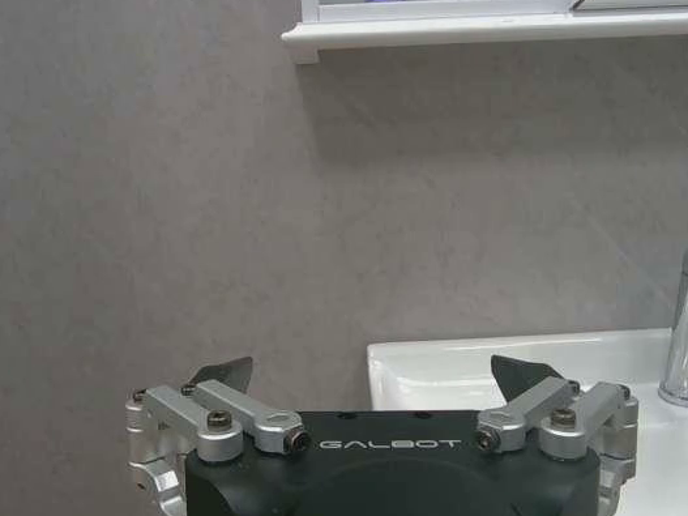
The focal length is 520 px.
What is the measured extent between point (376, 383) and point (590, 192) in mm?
369

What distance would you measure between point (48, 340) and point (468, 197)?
59.7 centimetres

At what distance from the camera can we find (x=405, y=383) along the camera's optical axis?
662 mm

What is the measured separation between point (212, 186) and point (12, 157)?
256mm

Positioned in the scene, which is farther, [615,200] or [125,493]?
[125,493]

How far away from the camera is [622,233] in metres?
0.67

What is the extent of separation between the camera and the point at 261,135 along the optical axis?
2.115ft

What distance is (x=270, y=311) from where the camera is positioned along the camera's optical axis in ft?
2.28

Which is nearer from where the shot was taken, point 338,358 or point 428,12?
point 428,12

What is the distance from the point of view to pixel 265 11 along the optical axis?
0.61 meters

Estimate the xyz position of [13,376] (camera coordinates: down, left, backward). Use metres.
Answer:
(0.165, 0.459, -0.713)

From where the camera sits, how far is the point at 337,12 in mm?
522

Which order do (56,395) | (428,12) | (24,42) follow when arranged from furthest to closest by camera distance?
(56,395), (24,42), (428,12)

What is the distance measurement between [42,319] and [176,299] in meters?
0.19

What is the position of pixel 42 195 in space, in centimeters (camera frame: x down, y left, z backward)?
(-8.1, 39.0, -65.9)

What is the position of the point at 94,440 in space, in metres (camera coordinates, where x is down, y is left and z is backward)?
(0.262, 0.357, -0.736)

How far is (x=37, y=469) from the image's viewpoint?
745mm

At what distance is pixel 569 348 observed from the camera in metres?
0.68

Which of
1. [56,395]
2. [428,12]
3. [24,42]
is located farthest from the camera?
[56,395]

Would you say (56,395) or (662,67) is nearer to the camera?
(662,67)

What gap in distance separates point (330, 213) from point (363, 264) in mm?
80

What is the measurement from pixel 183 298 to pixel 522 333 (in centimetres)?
46.3

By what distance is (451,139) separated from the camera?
644 millimetres
